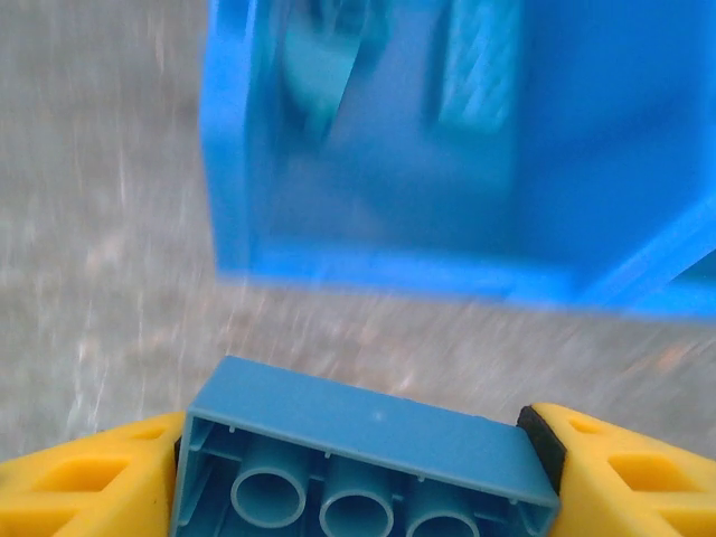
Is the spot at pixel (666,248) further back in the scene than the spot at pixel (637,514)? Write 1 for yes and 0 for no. 1
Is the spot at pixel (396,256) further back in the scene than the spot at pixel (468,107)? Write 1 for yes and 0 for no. 0
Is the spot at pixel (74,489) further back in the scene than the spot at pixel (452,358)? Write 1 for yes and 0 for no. 0
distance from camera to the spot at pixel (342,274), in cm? 16.4 cm.
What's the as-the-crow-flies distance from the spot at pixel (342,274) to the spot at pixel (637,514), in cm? Around 11.9 cm, point to point.
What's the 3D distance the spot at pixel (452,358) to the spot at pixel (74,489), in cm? My estimate is 18.7 cm.
